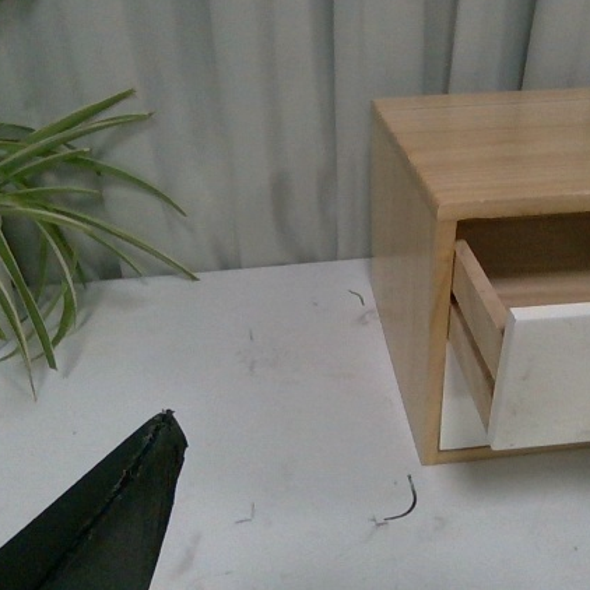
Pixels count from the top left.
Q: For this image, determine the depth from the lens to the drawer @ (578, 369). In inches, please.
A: About 9.7 inches.
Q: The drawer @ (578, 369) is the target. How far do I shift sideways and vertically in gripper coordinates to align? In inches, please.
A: Right 3.8 inches and down 3.4 inches.
